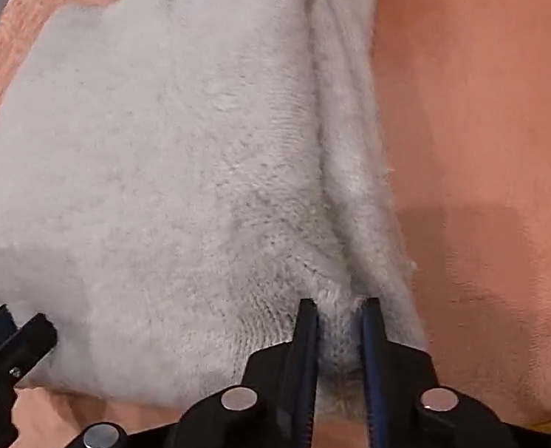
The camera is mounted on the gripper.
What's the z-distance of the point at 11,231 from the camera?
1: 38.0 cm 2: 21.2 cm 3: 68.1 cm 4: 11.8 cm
2
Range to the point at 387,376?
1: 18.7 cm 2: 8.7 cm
2
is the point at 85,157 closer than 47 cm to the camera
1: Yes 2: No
1
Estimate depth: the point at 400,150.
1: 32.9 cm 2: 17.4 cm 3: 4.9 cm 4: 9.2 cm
2
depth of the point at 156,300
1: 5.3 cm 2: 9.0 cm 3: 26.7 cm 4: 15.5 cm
4
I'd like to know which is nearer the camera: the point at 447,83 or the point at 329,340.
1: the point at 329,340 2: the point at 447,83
1
